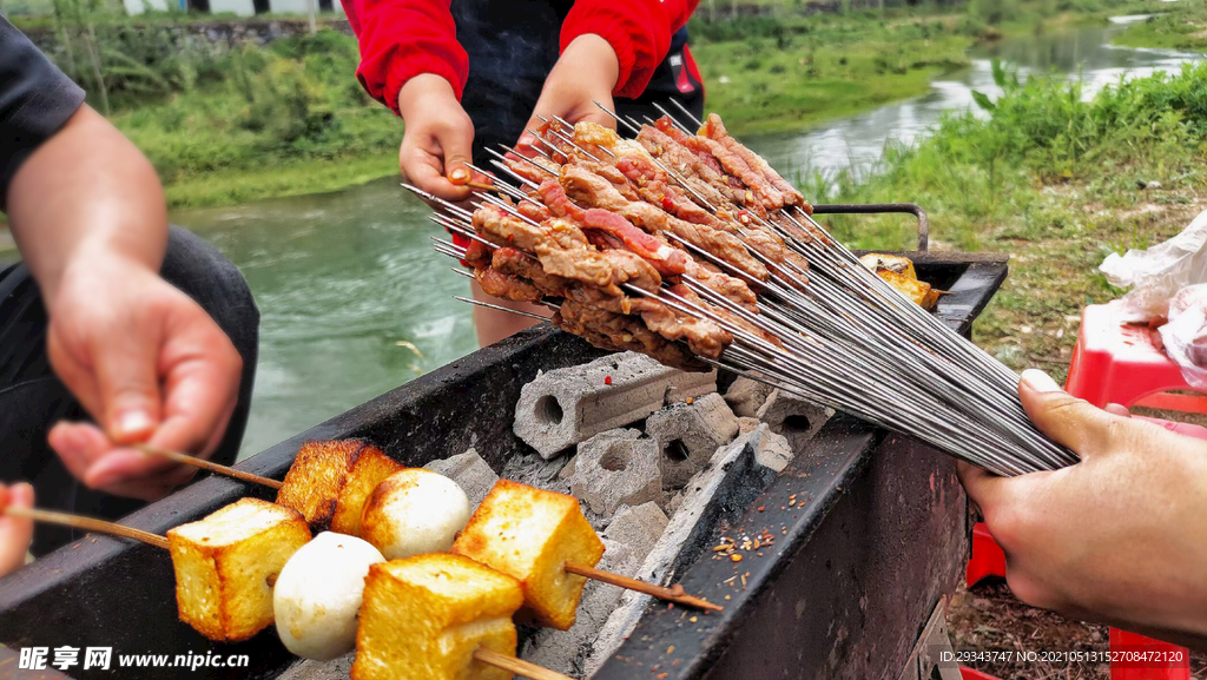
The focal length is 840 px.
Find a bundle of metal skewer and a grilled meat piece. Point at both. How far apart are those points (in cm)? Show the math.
Bundle of metal skewer: pixel (699, 304), depth ≈ 38.3 cm
Grilled meat piece: pixel (567, 251), depth ≈ 37.4 cm
Gap in the image plane ≈ 6.4 cm
Depth gap = 38.3 - 37.4 = 0.9 cm
Distance = √(gap in the image plane² + depth gap²) = √(6.4² + 0.9²) = 6.5 cm
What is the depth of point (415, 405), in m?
0.454
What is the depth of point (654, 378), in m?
0.526
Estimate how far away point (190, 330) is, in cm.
14.5
